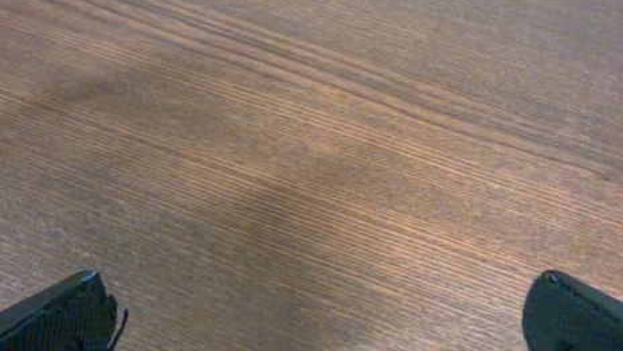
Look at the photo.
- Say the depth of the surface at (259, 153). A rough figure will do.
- 0.23m
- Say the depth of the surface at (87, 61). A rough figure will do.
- 0.26m
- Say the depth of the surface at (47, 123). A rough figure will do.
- 0.24m
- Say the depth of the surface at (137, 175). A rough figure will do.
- 0.22m
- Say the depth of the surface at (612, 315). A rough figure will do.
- 0.07m
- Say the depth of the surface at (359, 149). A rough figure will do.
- 0.24m
